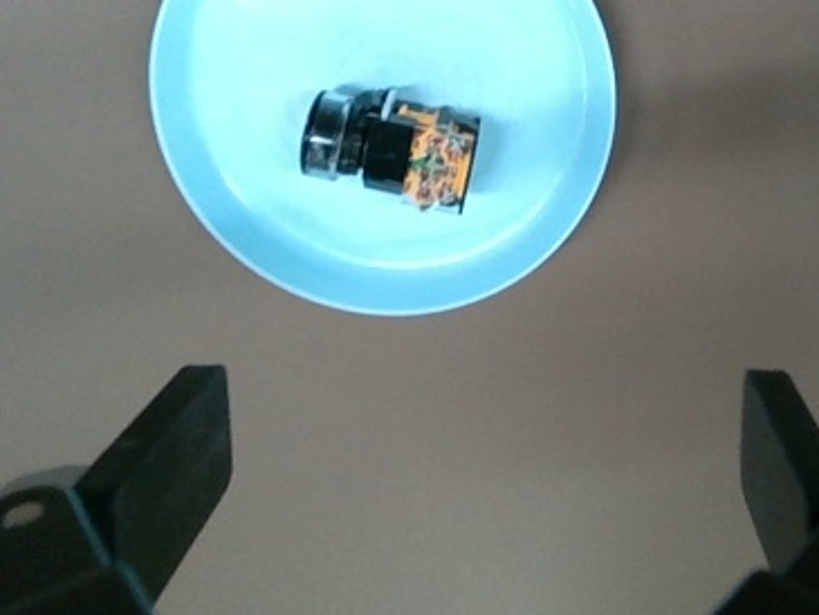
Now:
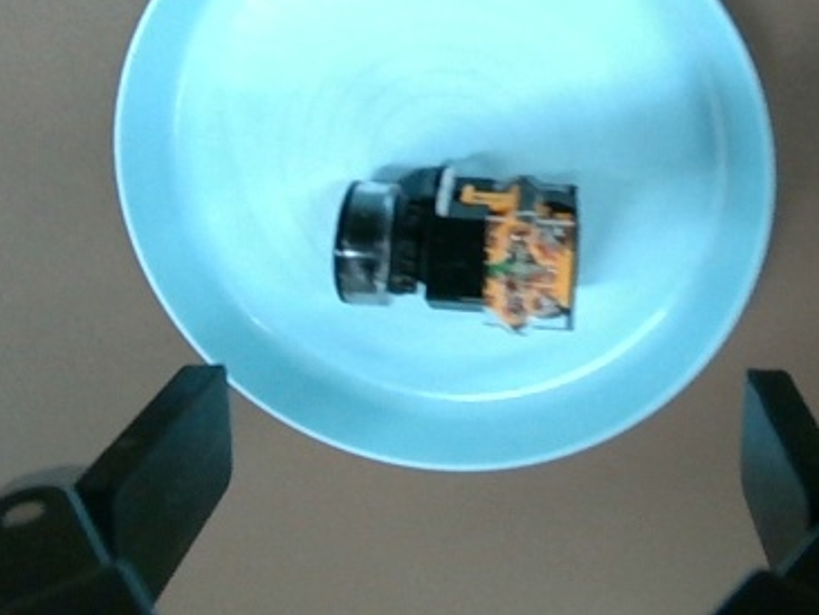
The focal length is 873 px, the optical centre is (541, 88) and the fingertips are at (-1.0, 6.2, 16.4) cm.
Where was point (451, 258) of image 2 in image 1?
[385, 151]
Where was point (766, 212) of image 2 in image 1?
[606, 151]
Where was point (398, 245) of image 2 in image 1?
[348, 138]
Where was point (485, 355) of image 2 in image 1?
[400, 235]
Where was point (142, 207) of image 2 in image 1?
[164, 91]
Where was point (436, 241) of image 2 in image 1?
[377, 137]
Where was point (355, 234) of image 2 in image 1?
[320, 126]
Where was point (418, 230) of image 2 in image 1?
[365, 128]
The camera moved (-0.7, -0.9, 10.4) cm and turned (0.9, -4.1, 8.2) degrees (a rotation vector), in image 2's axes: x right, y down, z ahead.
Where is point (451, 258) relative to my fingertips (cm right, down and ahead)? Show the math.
Same point in image 1: (385, 151)
Lens distortion: small
Without the rotation = (385, 151) rotated by (-0.9, 4.1, -8.2) degrees = (460, 181)
Shift in y = 181 - 258 = -77 px
Pixels from centre = 181 - 88 = 93 px
Depth = (focal length · move down - pixels from centre · move ahead) / shift = (873 · (-0.9) - 93 · 10.4) / (-77) = (-785.7 - 967.2) / (-77) = -1752.9 / (-77) = 22.8 cm
Right of the camera = (x - centre x) · depth / focal length = (451 - 541) · 22.8 / 873 = -2.4 cm
Down from the camera = (y - centre y) · depth / focal length = (258 - 88) · 22.8 / 873 = 4.4 cm
From the fingertips = (right, down, depth) - fingertips = (-2.4, 4.4, 22.8) - (-1.0, 6.2, 16.4) = (-1.4, -1.8, 6.4) cm
Between the fingers? no
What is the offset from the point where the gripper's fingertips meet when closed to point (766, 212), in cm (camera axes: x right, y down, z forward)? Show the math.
Same point in image 1: (606, 151)
Lens distortion: small
Without the rotation = (606, 151) rotated by (-0.9, 4.1, -8.2) degrees = (679, 151)
Shift in x = 679 - 766 = -87 px
Pixels from centre = 679 - 541 = 138 px
Depth = (focal length · move right - pixels from centre · move ahead) / shift = (873 · (-0.7) - 138 · 10.4) / (-87) = (-611.1 - 1435.2) / (-87) = -2046.3 / (-87) = 23.5 cm
Right of the camera = (x - centre x) · depth / focal length = (766 - 541) · 23.5 / 873 = 6.1 cm
Down from the camera = (y - centre y) · depth / focal length = (212 - 88) · 23.5 / 873 = 3.3 cm
From the fingertips = (right, down, depth) - fingertips = (6.1, 3.3, 23.5) - (-1.0, 6.2, 16.4) = (7.1, -2.9, 7.1) cm
Between the fingers? no
